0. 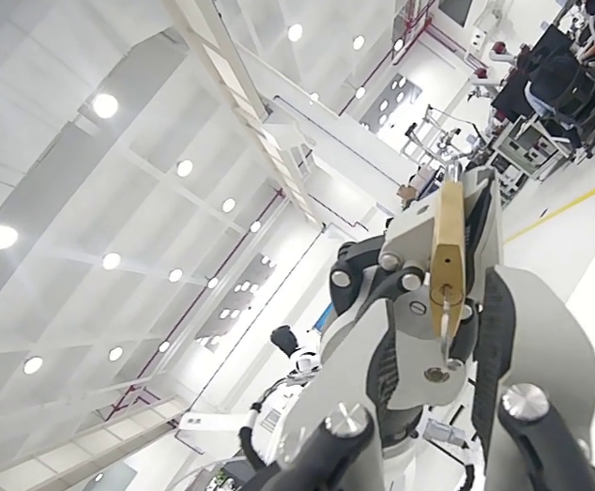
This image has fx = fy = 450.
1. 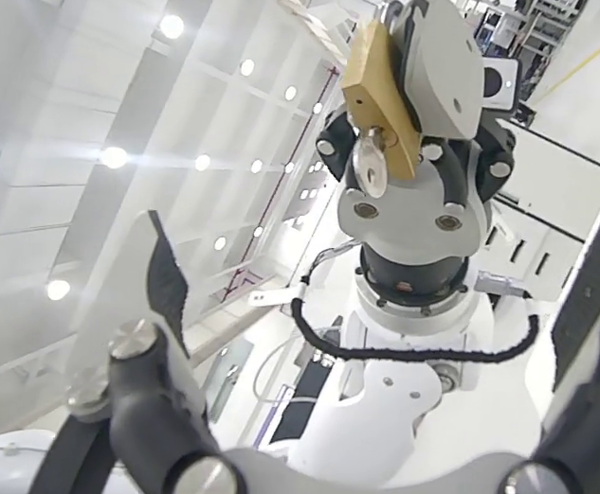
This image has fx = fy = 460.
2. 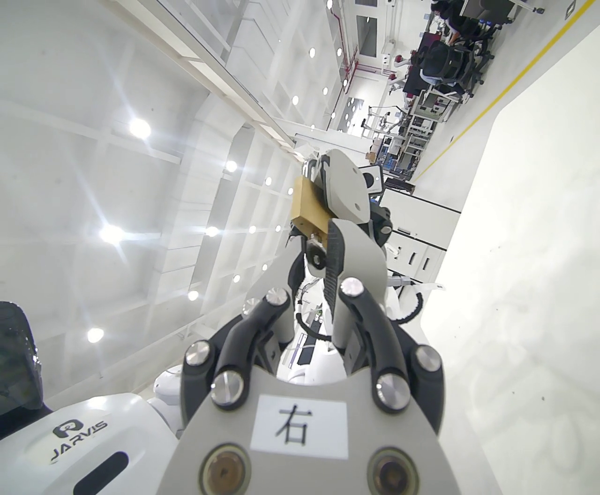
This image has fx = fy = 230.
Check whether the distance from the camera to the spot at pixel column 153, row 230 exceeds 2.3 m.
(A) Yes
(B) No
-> A
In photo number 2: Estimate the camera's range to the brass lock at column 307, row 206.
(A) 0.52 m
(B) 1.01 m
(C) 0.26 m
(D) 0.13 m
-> D
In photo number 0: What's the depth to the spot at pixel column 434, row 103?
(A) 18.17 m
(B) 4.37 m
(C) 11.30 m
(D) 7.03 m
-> D
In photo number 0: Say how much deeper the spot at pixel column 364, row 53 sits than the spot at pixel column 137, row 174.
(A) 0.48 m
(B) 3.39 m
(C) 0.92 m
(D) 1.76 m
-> D
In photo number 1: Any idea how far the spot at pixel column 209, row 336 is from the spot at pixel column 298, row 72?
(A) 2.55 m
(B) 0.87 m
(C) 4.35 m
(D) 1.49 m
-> C
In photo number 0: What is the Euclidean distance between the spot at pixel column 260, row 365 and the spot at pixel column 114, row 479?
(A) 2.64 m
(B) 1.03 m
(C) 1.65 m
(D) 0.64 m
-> A
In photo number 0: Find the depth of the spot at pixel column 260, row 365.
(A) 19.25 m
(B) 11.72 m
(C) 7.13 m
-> C
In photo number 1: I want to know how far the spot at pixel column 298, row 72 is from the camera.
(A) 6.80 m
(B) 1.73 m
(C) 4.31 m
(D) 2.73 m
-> A
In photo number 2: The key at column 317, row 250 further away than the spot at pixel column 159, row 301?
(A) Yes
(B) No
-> B
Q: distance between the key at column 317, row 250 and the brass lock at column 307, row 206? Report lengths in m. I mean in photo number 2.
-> 0.03 m
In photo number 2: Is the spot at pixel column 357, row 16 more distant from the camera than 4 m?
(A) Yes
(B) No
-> A
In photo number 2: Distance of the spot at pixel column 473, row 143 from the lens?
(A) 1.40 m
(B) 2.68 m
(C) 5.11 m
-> B
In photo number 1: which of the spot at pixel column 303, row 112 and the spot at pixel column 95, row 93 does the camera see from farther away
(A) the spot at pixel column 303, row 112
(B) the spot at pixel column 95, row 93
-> A
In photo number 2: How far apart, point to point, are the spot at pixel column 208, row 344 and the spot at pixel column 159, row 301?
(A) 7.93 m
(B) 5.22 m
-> B
